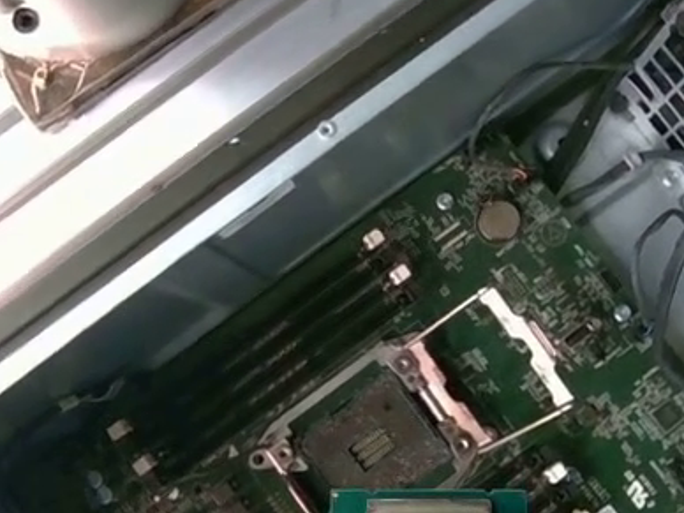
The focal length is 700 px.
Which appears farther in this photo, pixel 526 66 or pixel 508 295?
pixel 508 295

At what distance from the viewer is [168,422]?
0.335m

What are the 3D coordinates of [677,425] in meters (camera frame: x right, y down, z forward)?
(0.159, 0.080, 0.315)

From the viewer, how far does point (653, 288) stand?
338mm

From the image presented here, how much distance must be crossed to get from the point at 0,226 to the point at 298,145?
251 millimetres

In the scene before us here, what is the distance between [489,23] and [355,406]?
19.1cm

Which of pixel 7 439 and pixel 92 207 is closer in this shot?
pixel 7 439

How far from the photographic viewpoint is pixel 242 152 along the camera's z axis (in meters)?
0.196

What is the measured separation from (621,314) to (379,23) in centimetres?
19.4

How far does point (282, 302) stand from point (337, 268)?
31mm

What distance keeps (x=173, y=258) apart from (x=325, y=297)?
147 mm

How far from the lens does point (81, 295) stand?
19.5cm

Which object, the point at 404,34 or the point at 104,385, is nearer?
the point at 404,34

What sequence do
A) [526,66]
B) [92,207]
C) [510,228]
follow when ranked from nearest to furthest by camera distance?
[526,66]
[510,228]
[92,207]

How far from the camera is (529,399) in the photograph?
32.3cm

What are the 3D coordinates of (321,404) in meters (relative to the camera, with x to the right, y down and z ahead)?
(-0.009, 0.071, 0.331)

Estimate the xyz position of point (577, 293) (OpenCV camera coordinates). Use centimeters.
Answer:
(11.3, 1.8, 32.9)

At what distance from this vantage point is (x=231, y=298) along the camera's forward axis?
1.048 ft

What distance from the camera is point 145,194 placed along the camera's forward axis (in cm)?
37.7

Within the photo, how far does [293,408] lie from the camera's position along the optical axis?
1.087 feet

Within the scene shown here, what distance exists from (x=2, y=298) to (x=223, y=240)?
19.2cm

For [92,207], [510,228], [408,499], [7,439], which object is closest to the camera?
[408,499]

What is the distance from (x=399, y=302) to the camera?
12.97 inches
